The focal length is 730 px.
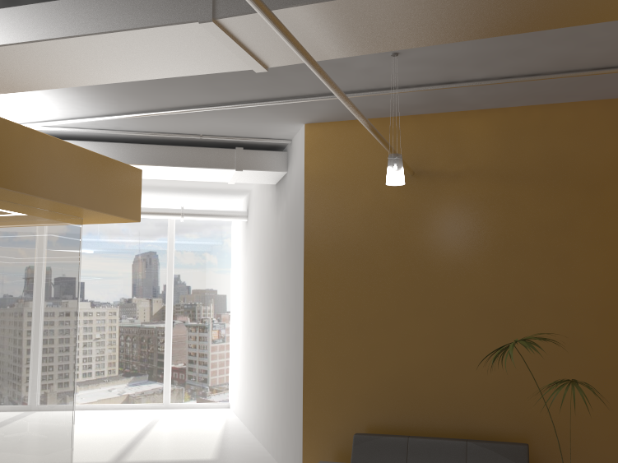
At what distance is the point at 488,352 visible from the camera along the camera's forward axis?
8.26m

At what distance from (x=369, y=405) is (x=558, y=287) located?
253 centimetres

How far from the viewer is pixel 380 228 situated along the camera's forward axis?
28.9 feet

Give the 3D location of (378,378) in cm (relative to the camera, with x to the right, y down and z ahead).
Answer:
(82, 173, 859)

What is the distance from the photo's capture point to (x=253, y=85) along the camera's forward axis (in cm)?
774

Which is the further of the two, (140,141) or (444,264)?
(140,141)

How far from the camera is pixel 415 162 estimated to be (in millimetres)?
8761

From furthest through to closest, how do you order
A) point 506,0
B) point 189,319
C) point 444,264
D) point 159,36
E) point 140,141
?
point 189,319 > point 140,141 > point 444,264 > point 159,36 > point 506,0

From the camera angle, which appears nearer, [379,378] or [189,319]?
[379,378]

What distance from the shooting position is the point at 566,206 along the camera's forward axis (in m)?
8.18

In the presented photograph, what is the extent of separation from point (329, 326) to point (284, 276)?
5.45 ft

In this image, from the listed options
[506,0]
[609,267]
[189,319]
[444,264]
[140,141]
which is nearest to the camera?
[506,0]

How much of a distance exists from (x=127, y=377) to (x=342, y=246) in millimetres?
9037

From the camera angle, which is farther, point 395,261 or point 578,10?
point 395,261

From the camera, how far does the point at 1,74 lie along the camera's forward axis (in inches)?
235

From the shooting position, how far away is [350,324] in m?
8.77

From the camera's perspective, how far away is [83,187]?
8.33 meters

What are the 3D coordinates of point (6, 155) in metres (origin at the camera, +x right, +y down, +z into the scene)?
(-2.98, -0.75, 7.13)

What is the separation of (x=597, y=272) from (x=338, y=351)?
9.99 feet

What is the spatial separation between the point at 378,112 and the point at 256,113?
1470 millimetres

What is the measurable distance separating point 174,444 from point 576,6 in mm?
9377

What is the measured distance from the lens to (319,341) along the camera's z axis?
887 cm

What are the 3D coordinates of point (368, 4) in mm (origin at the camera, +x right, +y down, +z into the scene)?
(375, -1440, 4647)
